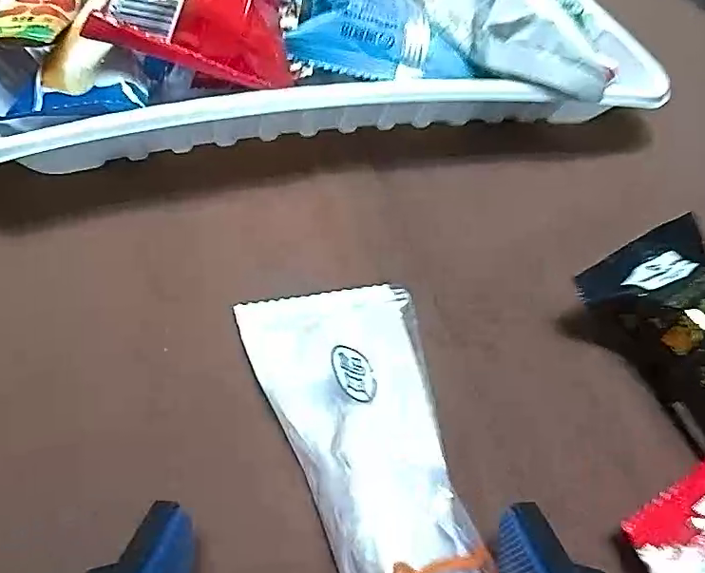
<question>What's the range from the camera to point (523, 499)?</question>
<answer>14.2 cm</answer>
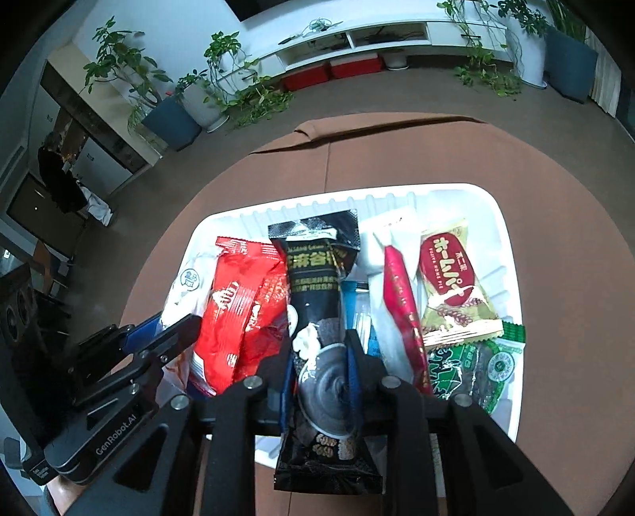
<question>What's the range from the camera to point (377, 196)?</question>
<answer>17.1 cm</answer>
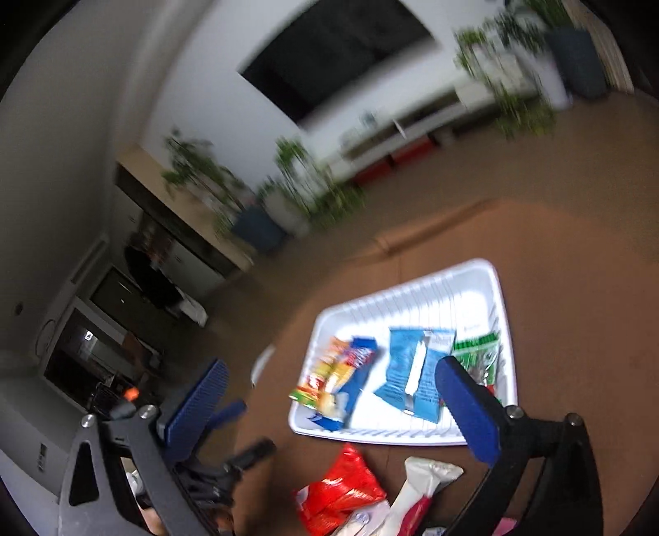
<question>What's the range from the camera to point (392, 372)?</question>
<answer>26.1 cm</answer>
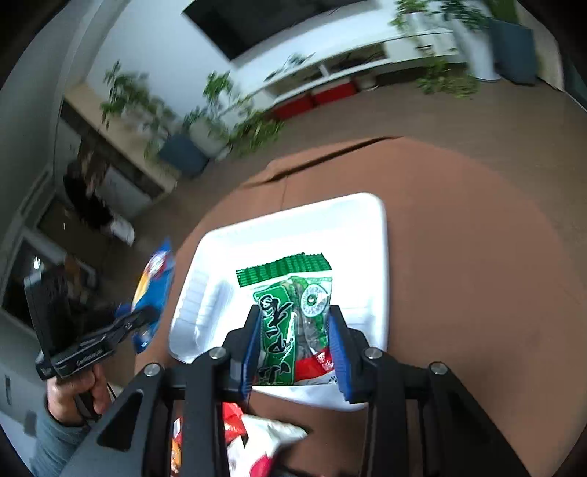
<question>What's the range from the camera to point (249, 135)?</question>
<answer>188.2 cm</answer>
